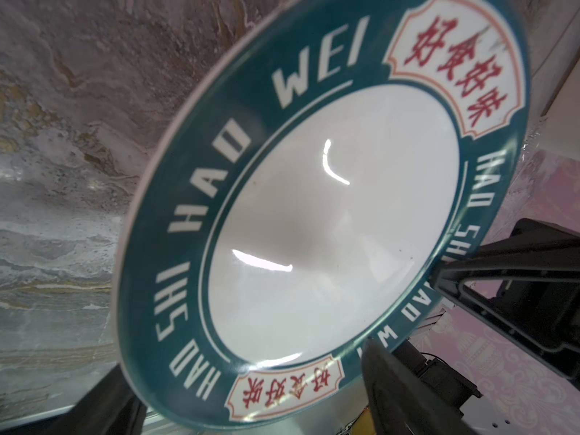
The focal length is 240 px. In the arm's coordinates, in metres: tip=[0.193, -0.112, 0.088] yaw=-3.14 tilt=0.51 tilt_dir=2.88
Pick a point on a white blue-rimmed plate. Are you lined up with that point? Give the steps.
White blue-rimmed plate: pixel (330, 171)
Where the gripper would land: (249, 340)
Error right in the image ≈ 0.034 m
Error up in the image ≈ 0.060 m
Image right, in the arm's axes = (cos(yaw), sin(yaw)) = (cos(-3.14), sin(-3.14)) = (-1.000, -0.002)
Image up, in the arm's axes = (-sin(yaw), cos(yaw)) = (0.002, -1.000)
Move = error right × image right + error up × image up = 0.034 × (-1.000, -0.002) + 0.060 × (0.002, -1.000) = (-0.034, -0.060) m
New position = tip + move = (0.193, -0.112) + (-0.034, -0.060) = (0.159, -0.172) m
Distance to move = √((-0.034)² + (-0.060)²) = 0.069 m
Lined up (within 0.02 m)? 0.069 ≥ 0.02, so no
